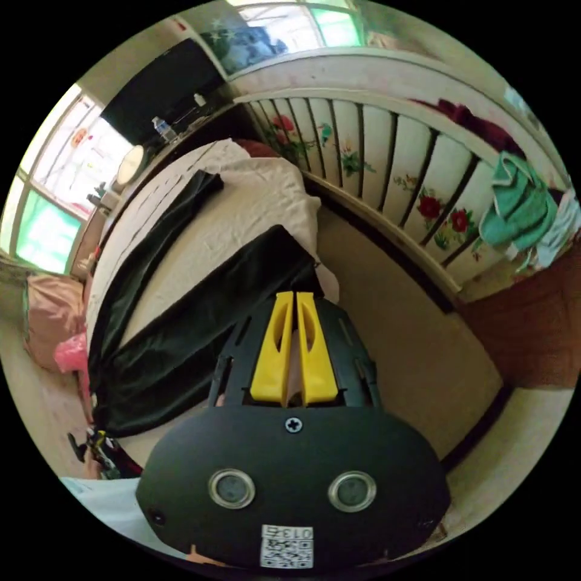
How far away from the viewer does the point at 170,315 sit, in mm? 289 mm.
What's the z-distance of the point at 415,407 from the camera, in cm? 73.5 cm.
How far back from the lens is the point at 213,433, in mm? 40 mm.
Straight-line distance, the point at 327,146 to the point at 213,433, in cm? 95.8 cm.
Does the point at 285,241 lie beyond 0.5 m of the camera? No.
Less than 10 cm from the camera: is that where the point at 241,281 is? No.
